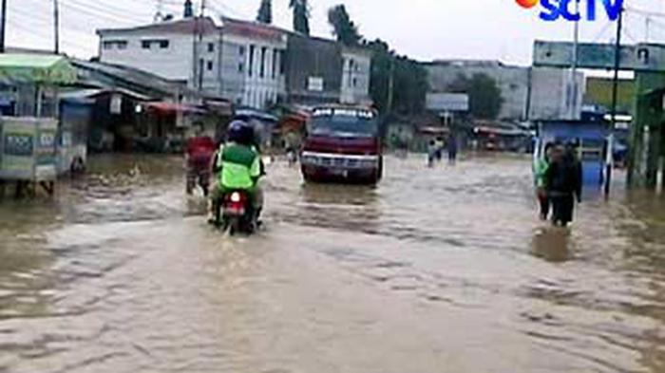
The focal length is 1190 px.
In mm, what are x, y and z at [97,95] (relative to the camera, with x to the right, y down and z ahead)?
(-9296, -3606, 47000)

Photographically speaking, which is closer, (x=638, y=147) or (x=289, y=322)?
(x=289, y=322)

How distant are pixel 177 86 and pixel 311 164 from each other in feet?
102

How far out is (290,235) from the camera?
1709 cm

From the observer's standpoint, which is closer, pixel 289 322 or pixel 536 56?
pixel 289 322

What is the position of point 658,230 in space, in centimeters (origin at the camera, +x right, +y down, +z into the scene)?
(647, 87, 2356)

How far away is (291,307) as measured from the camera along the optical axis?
10531mm

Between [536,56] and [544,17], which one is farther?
[536,56]

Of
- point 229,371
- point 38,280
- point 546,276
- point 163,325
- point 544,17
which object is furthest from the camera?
point 544,17

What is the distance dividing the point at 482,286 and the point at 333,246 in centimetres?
351

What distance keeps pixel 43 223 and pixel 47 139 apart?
13.8 feet

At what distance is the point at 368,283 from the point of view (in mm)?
12547

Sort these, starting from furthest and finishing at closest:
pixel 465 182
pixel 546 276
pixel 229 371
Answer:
pixel 465 182
pixel 546 276
pixel 229 371

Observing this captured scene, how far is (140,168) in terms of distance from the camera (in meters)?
38.5

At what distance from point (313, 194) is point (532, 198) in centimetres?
715

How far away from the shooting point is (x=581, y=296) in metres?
12.7

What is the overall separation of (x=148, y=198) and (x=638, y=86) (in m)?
26.6

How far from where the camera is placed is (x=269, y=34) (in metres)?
77.8

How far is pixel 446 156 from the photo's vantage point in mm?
72750

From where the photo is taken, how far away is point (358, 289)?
1198 cm

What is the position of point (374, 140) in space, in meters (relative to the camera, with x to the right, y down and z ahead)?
(1.16, -1.26, 32.75)

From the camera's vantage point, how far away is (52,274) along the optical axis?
39.4 ft

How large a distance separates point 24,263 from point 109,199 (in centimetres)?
1069
